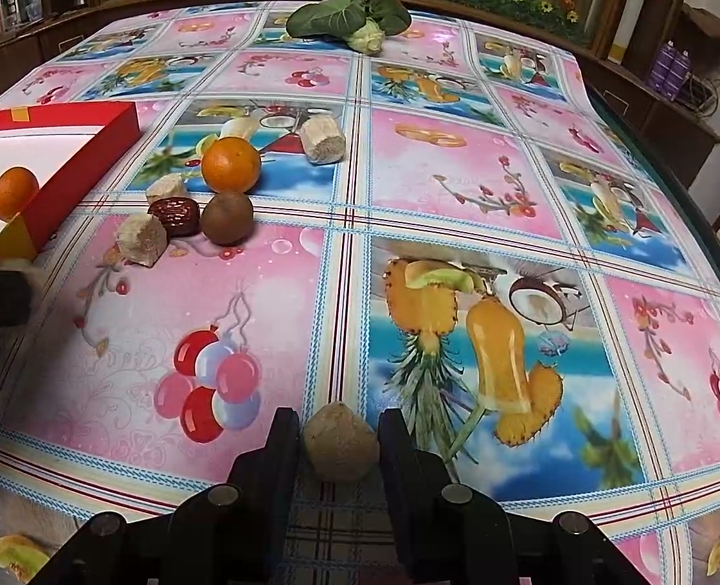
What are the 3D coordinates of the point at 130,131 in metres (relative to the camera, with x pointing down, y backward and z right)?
(-0.113, -0.221, -0.153)

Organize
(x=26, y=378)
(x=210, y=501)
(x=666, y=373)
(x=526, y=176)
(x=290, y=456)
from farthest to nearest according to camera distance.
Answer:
(x=526, y=176) → (x=666, y=373) → (x=26, y=378) → (x=290, y=456) → (x=210, y=501)

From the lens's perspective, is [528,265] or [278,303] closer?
[278,303]

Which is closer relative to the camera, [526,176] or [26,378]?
[26,378]

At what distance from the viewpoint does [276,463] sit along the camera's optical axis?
0.087 metres

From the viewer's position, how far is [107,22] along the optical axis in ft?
3.108

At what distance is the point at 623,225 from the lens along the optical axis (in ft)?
0.825

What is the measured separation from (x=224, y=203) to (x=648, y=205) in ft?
1.157

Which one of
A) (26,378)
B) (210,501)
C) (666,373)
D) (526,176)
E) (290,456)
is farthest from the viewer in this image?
(526,176)

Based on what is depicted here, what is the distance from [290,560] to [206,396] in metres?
0.064

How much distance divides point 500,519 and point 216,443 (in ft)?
0.306

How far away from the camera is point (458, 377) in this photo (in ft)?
0.492

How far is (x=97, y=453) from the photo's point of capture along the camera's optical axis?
10.7cm

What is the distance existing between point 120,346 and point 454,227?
0.173 m

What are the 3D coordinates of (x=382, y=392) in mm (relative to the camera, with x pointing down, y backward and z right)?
(36, -141, 9)

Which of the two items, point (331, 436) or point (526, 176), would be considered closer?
point (331, 436)

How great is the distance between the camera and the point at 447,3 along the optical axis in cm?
100.0

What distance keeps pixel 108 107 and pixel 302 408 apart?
0.816 feet

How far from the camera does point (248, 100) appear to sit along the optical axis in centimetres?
28.0

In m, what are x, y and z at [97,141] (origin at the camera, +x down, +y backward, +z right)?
(-0.094, -0.187, -0.155)

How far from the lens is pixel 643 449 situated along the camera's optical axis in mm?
134

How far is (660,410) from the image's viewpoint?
0.150m

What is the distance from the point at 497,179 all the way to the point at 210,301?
0.200 meters
